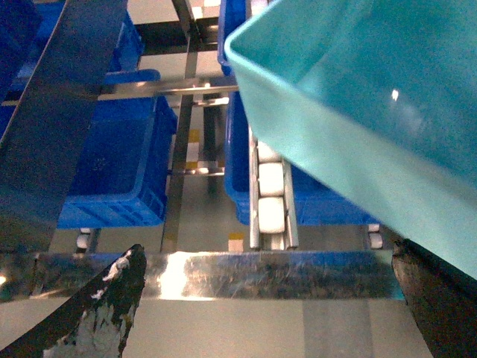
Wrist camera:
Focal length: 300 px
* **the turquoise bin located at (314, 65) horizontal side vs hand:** Right
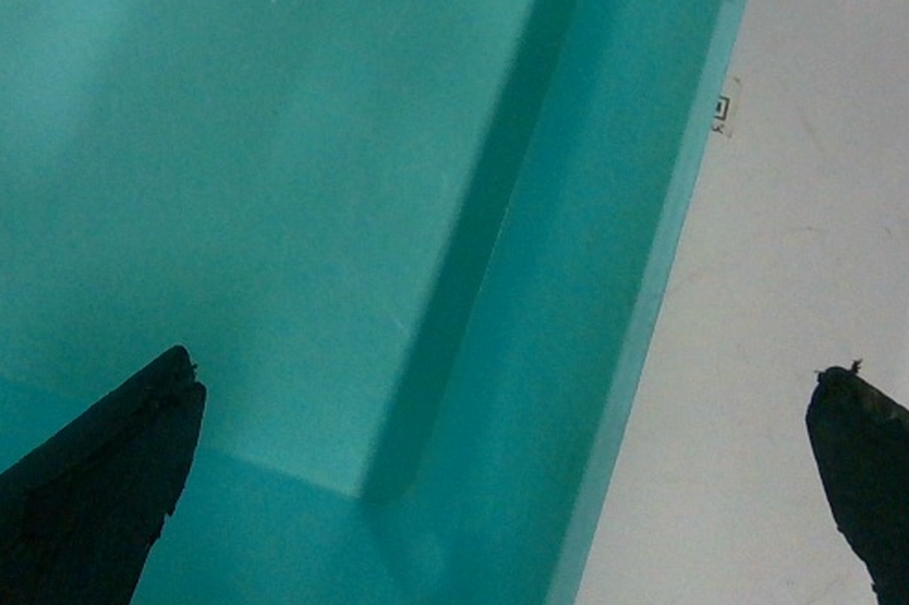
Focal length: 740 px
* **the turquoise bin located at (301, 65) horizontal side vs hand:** Left
